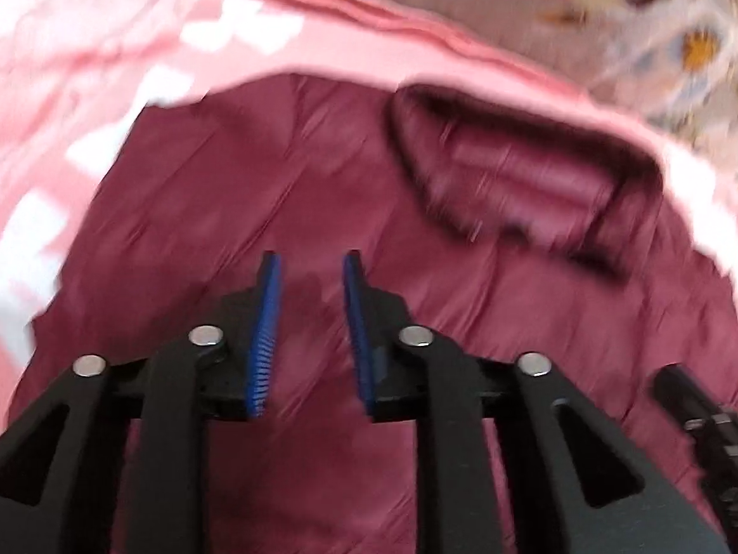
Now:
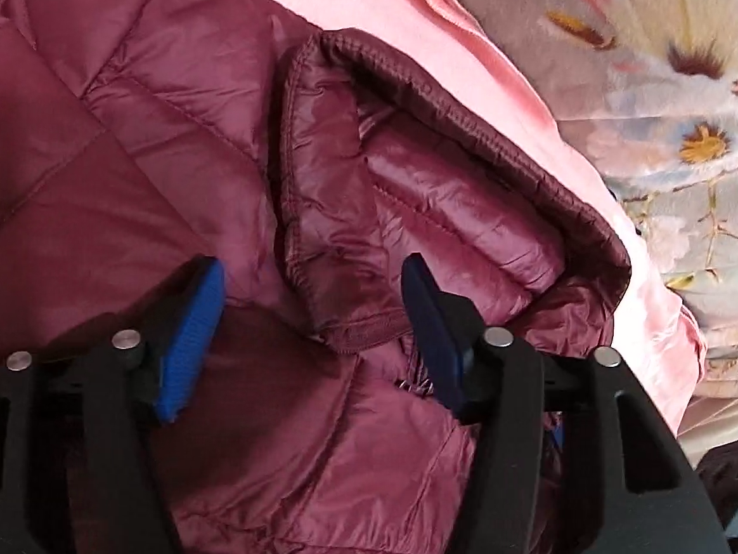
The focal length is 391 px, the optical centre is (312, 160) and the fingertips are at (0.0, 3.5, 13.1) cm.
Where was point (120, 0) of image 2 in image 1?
[283, 104]
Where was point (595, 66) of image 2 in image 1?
[585, 37]
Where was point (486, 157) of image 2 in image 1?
[519, 125]
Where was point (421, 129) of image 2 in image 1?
[477, 124]
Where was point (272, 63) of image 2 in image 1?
[379, 114]
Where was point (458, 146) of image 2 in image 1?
[504, 126]
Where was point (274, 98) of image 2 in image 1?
[387, 133]
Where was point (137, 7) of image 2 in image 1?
[294, 106]
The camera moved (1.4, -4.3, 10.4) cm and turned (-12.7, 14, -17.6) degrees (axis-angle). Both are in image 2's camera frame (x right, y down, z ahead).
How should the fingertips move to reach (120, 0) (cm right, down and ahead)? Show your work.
Match in image 1: (283, 104)
Lens distortion: too large to triangulate
Depth ≈ 12.2 cm
Right of the camera ≈ -7.0 cm
Down from the camera ≈ -5.8 cm
From the fingertips = (right, down, depth) - fingertips = (-7.0, -5.8, 12.2) - (0.0, 3.5, 13.1) = (-7.0, -9.3, -0.9) cm
Between the fingers? no
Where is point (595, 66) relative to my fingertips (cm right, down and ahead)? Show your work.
Match in image 1: (585, 37)
Lens distortion: too large to triangulate
Depth ≈ 22.9 cm
Right of the camera ≈ 21.1 cm
Down from the camera ≈ -7.0 cm
From the fingertips = (right, down, depth) - fingertips = (21.1, -7.0, 22.9) - (0.0, 3.5, 13.1) = (21.1, -10.5, 9.8) cm
Between the fingers? no
